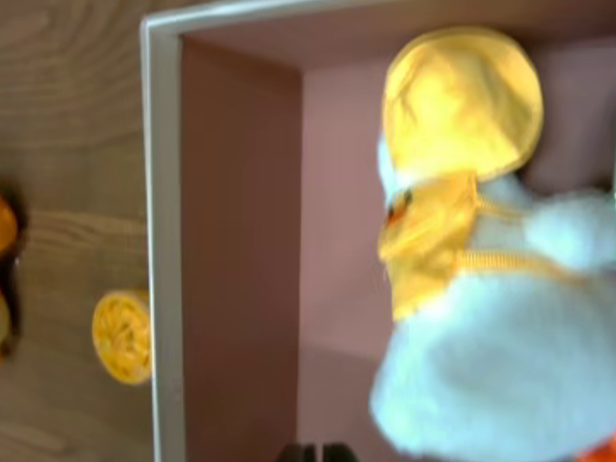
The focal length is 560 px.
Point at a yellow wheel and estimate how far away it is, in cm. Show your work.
Pixel: (120, 315)
Opposite edges: (120, 291), (123, 382)
Apparent size = √((123 - 120)² + (382 - 291)²) = 91 px
True size ≈ 5.1 cm
Distance = focal length × true size / apparent size = 560 × 5.1 / 91 = 31.4 cm
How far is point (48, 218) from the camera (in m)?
0.362
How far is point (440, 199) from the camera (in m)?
0.165
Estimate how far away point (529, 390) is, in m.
0.141
